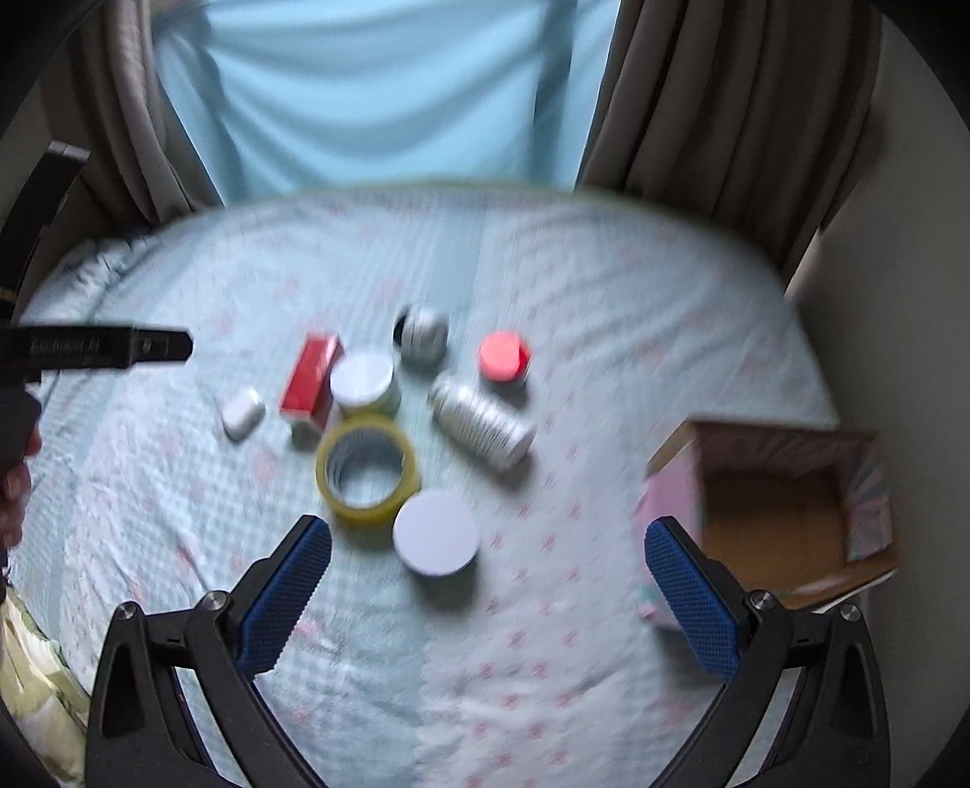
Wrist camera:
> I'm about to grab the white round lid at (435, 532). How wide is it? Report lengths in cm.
6.8 cm
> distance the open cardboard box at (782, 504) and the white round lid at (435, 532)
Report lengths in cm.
38.1 cm
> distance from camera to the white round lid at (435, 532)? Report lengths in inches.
11.0 in
